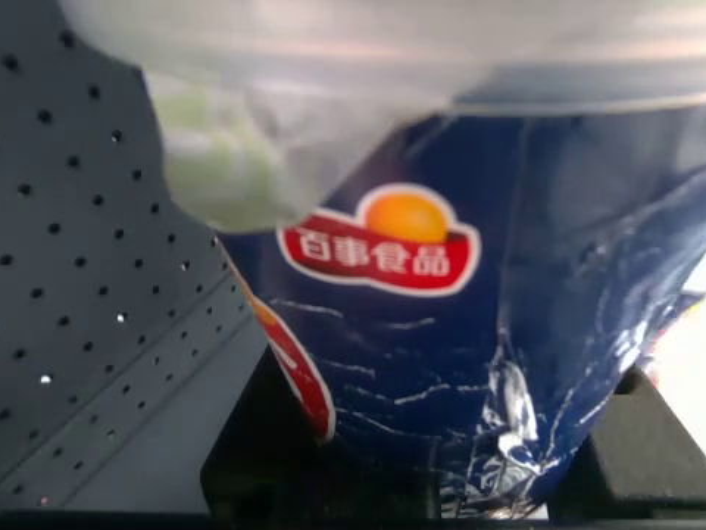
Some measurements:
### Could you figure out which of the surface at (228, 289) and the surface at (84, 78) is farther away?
The surface at (228, 289).

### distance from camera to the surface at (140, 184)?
Roughly 27.6 cm.

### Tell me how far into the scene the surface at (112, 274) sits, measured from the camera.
Roughly 28.5 cm.

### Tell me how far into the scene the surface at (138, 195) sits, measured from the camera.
Roughly 27.8 cm.

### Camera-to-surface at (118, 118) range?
Roughly 25.1 cm.

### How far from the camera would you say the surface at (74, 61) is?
Roughly 22.4 cm.

